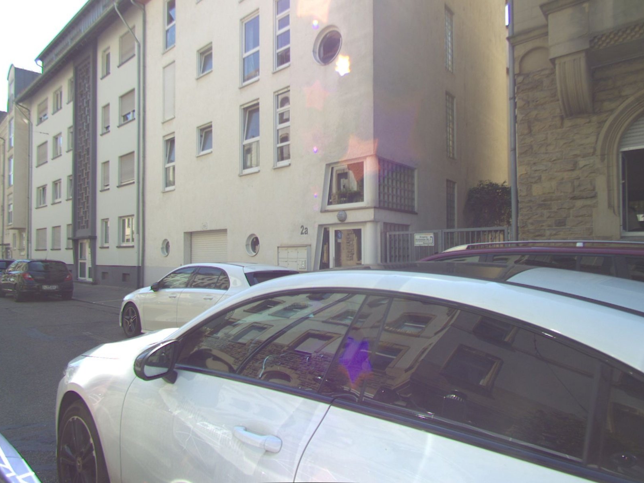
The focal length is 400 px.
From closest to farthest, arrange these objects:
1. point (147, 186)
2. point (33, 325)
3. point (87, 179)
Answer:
1. point (33, 325)
2. point (147, 186)
3. point (87, 179)

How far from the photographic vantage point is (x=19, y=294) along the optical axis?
527 inches

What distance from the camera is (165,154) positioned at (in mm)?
16145

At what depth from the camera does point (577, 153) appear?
6.91 metres

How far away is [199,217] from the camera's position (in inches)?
560

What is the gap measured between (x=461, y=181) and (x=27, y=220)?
98.2ft

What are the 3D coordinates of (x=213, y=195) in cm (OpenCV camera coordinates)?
(-375, -155, 1373)

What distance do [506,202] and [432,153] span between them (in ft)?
10.6

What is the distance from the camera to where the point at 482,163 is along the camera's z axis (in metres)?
15.2

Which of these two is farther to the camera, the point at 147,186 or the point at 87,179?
the point at 87,179

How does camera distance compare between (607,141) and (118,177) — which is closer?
(607,141)

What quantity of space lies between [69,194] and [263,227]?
57.4ft

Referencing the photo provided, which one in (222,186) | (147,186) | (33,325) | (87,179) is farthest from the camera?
(87,179)

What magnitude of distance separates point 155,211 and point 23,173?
19840 mm

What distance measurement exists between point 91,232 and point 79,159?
15.5 feet

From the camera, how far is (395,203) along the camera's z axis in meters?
10.3

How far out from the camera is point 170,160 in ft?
53.4

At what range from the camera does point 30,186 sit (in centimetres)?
2804

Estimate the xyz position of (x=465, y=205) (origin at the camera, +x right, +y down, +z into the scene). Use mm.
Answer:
(4865, -1178, 13740)

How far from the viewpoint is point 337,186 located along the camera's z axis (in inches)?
494

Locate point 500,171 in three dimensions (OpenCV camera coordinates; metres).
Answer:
(7.40, -2.82, 16.80)

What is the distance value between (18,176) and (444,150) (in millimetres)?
30514

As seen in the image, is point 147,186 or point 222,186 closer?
point 222,186
